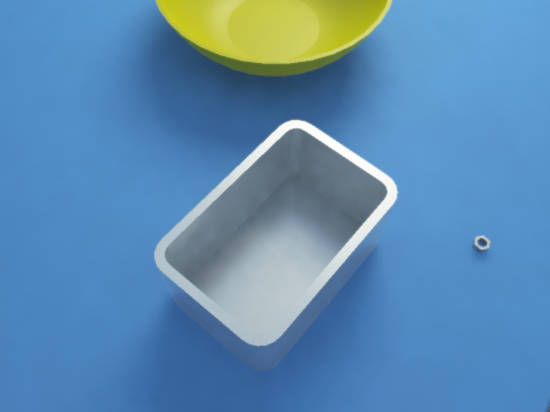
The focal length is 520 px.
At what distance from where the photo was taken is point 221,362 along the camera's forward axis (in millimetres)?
308

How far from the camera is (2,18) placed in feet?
1.474

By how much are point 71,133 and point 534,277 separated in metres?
0.340

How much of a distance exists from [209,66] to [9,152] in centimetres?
16.3

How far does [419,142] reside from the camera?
1.278 feet

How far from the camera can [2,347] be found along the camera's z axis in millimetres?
312

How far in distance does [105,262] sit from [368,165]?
17.9 cm

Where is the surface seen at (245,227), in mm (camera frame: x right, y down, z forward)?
(-20, 14, 350)

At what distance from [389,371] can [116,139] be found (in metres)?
0.251

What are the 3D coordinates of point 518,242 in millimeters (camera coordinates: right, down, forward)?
(165, 24, 349)

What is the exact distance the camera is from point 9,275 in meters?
0.335

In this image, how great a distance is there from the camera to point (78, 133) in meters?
0.391

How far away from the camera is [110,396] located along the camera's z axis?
0.979 feet

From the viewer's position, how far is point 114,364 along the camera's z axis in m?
0.307
